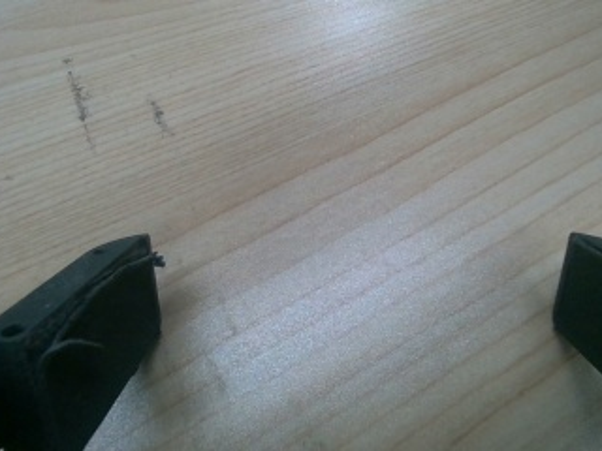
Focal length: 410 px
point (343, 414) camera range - 9.0 centimetres
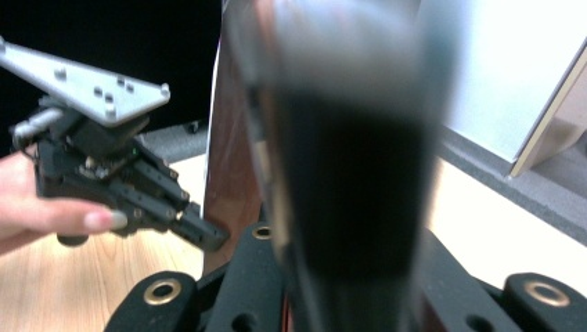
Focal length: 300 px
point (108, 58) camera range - 115.1 centimetres
